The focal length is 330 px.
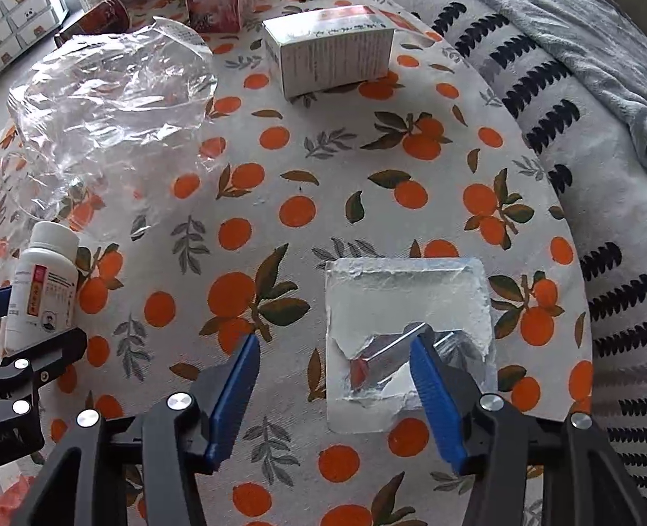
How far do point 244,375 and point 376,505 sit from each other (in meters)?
0.105

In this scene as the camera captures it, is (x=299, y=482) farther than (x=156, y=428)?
Yes

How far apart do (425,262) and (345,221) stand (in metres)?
0.058

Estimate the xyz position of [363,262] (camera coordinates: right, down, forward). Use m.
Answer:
(0.018, 0.000, 0.143)

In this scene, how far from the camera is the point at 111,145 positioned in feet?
0.416

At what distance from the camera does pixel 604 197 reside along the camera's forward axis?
218mm

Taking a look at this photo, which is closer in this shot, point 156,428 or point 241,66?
point 156,428

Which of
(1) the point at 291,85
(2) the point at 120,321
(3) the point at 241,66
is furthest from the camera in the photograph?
(3) the point at 241,66

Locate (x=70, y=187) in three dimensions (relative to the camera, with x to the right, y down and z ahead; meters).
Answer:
(-0.204, -0.059, 0.198)

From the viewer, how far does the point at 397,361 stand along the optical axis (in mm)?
129

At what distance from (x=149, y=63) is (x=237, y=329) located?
0.169m

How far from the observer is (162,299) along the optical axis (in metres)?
0.167

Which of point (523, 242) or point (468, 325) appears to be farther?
point (523, 242)

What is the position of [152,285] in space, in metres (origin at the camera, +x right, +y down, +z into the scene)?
(-0.099, 0.014, 0.170)

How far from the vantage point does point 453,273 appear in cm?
14.1

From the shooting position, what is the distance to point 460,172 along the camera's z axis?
19.7 centimetres

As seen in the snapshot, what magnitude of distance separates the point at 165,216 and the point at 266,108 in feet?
0.349

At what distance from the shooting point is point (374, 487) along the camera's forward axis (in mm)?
133

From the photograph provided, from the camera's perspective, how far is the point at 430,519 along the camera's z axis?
12.4 centimetres

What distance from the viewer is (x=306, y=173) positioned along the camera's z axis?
7.70 inches

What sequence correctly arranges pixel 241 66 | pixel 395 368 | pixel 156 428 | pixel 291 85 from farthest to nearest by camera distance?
pixel 241 66
pixel 291 85
pixel 395 368
pixel 156 428

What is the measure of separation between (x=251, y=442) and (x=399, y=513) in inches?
3.35

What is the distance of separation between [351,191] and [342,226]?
2.5 centimetres
